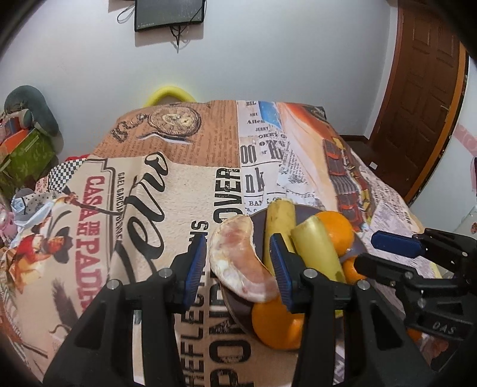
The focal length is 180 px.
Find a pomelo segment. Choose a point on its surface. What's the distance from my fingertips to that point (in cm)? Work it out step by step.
Where the fingertips would meet: pixel (238, 239), depth ≈ 13.1 cm
Pomelo segment: pixel (238, 255), depth ≈ 16.0 cm
Ahead = object depth − fingertip depth = 16.0 − 13.1 = 2.9 cm
Right of the fingertips ≈ 0.0 cm
Down from the fingertips ≈ 2.3 cm
Total distance = √(ahead² + right² + down²) = √(2.9² + 0.0² + 2.3²) = 3.7 cm
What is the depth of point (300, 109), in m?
0.485
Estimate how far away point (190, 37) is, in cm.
76.9
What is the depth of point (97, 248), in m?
0.178
